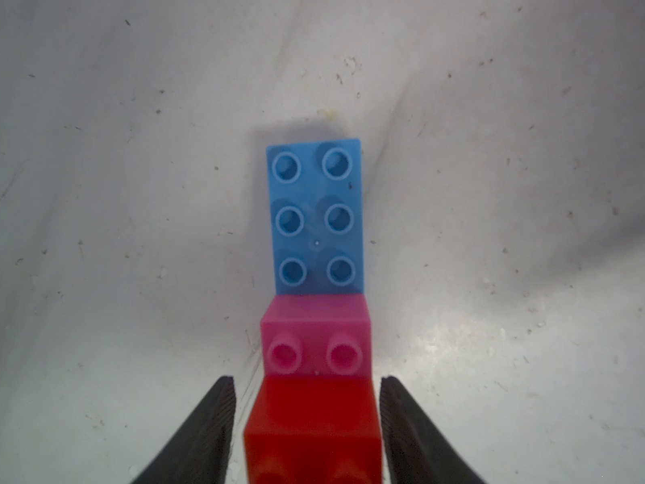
The red brick at (313, 424) is at a depth of 6.5 cm.
Seen from the camera, of the spot at pixel (211, 244) and the pink brick at (315, 335) the further one is the spot at pixel (211, 244).
The distance between the lens and the long light-blue brick at (315, 218) is 9.1 cm.
Comparing how far the spot at pixel (546, 198) and the spot at pixel (360, 438) are from the camera, the nearer is the spot at pixel (360, 438).
distance from the red brick at (313, 424) to the pink brick at (315, 335) is roughly 2.0 cm
The camera's distance to the spot at pixel (525, 435) comes out to 11.8 cm.
The camera's distance to the spot at pixel (20, 26) comes out to 10.8 cm.
Looking through the camera, the spot at pixel (401, 182) is about 10.5 cm away.
